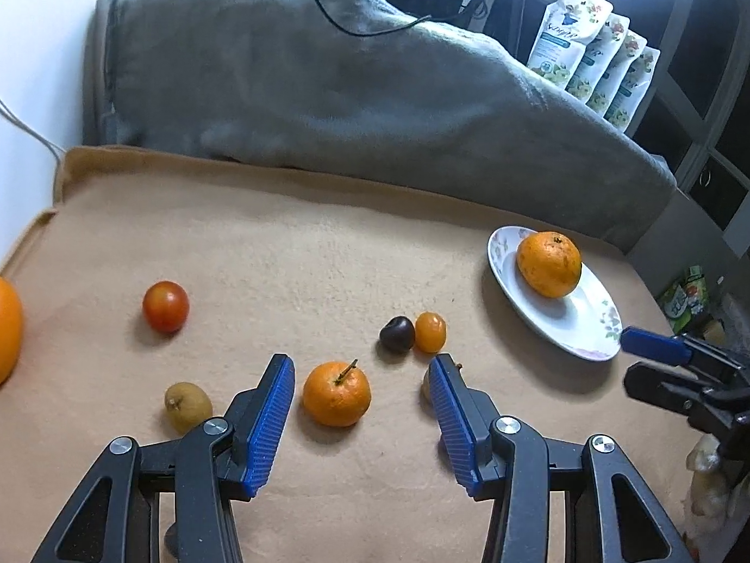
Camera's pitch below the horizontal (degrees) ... 43
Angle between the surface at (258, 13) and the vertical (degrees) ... 12
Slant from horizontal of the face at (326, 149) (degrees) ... 82
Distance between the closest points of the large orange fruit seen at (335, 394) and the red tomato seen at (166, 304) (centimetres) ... 8.4
